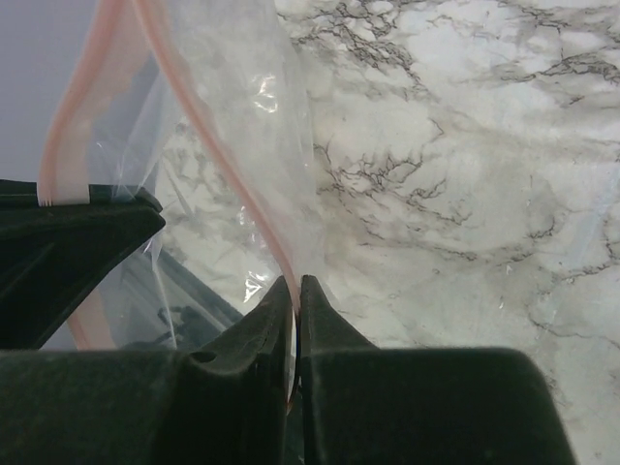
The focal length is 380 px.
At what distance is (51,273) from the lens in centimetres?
13.2

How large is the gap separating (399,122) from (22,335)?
0.903ft

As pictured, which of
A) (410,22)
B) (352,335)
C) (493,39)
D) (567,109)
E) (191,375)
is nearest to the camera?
(191,375)

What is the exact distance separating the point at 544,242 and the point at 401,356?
0.834ft

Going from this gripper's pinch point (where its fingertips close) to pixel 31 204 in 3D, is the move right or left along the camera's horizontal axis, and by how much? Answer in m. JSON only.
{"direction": "left", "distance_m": 0.085}

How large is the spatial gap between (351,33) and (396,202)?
0.156 meters

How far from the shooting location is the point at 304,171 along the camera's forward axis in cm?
37.4

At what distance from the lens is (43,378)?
0.033 meters

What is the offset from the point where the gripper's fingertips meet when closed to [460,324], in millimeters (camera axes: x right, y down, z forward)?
(116, 47, 133)

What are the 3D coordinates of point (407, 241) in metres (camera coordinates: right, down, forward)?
(0.076, 0.006, 0.307)

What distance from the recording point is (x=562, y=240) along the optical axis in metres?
0.238

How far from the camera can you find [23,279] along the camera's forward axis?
0.125 m

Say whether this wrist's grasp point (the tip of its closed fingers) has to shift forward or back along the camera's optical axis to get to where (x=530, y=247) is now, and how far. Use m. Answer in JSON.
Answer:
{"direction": "forward", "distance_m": 0.101}

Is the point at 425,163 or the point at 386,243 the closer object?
the point at 425,163

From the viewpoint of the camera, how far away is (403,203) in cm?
30.8

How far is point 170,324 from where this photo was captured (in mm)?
551

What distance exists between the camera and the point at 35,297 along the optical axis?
0.132 metres

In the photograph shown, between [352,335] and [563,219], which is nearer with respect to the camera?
[352,335]

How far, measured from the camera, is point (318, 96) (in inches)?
14.15

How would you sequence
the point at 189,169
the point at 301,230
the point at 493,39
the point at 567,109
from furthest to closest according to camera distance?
the point at 189,169 → the point at 301,230 → the point at 493,39 → the point at 567,109

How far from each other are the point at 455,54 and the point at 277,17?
0.664 feet

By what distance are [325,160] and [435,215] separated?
0.119 metres

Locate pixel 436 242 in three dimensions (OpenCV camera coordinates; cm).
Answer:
(9.5, 0.6, 29.2)

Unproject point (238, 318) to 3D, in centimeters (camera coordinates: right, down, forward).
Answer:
(-8.8, 9.9, 45.1)

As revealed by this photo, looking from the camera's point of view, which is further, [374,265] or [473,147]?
[374,265]

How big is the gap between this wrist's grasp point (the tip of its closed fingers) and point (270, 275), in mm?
268

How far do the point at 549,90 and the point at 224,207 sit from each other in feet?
1.131
